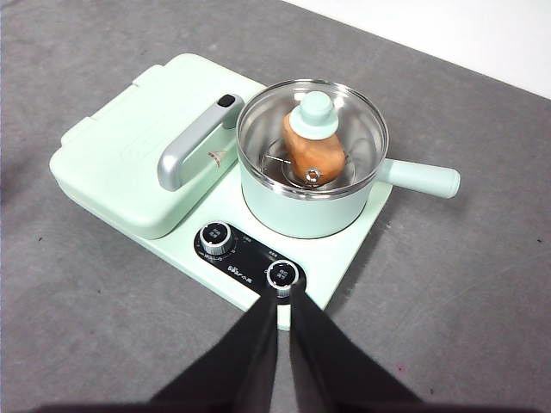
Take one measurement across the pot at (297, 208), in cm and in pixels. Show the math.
Actual size ≈ 15.7 cm
Opposite edges: (318, 80), (359, 213)
Size in pixels = sqrt((359 - 318)^2 + (213 - 80)^2) = 139 px
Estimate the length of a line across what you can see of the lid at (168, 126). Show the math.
Actual size ≈ 25.4 cm
Opposite edges: (91, 211), (223, 67)
Size in pixels = sqrt((223 - 91)^2 + (211 - 67)^2) = 195 px
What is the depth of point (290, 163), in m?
0.441
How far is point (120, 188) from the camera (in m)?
0.421
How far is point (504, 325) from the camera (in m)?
0.442
